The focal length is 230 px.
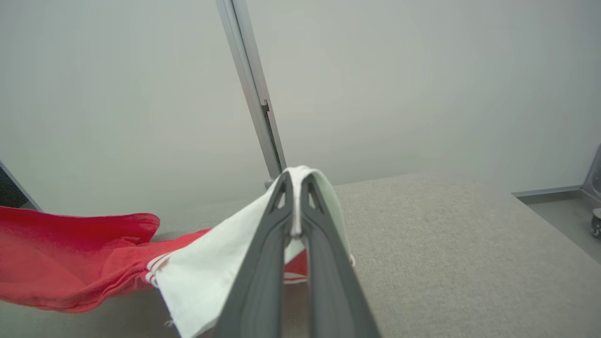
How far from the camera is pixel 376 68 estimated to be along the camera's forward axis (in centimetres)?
59.7

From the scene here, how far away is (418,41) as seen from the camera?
560 millimetres

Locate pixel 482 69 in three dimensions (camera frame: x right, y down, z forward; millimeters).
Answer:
(473, -251, 576)

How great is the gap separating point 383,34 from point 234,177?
1.955 feet

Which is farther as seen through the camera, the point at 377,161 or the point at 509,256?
the point at 377,161

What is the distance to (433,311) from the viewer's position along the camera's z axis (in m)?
0.228

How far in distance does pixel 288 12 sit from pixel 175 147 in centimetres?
51.7

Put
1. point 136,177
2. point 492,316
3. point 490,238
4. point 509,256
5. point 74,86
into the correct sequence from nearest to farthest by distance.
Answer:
point 492,316 → point 509,256 → point 490,238 → point 74,86 → point 136,177

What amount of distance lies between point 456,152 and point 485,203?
40.3cm

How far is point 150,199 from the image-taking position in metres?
0.831

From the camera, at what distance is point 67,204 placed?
0.868 metres

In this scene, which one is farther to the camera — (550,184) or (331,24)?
(550,184)

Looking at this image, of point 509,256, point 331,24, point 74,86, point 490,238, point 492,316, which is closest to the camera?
point 492,316

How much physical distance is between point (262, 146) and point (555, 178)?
94.8 cm

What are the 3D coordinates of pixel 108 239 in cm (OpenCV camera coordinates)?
(-28.8, 11.0, 33.8)

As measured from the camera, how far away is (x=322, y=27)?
562 mm

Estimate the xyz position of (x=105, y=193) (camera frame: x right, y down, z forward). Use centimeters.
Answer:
(-71.8, 10.0, 83.2)

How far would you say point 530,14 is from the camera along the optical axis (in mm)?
511

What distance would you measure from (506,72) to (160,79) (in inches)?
36.59

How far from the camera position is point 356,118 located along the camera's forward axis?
25.99 inches

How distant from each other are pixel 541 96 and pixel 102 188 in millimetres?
1425

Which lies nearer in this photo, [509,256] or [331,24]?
[509,256]

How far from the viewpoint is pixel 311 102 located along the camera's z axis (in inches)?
25.51
